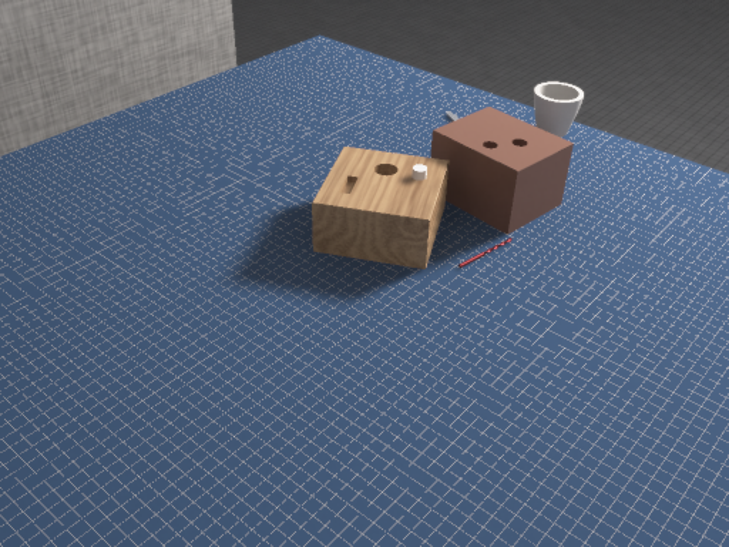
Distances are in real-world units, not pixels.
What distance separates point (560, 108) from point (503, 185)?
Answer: 6.8 in
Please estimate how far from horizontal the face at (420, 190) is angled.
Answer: 0 degrees
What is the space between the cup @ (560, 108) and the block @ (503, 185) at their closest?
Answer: 3.2 in
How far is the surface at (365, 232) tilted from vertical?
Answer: 0 degrees
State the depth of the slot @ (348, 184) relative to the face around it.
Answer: 0.2 in
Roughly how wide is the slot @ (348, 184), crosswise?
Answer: 0.4 in
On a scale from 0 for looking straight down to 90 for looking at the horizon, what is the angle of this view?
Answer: 53 degrees
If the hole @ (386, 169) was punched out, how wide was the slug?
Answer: 0.8 in
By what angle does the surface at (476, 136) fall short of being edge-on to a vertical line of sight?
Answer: 89 degrees
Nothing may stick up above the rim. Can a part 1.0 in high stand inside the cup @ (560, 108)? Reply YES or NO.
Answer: YES
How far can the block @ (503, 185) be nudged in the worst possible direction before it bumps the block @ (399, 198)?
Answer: 0.3 in
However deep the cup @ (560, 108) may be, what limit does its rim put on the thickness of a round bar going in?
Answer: 1.5 in
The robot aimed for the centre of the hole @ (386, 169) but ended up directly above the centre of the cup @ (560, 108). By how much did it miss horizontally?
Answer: 9.2 in
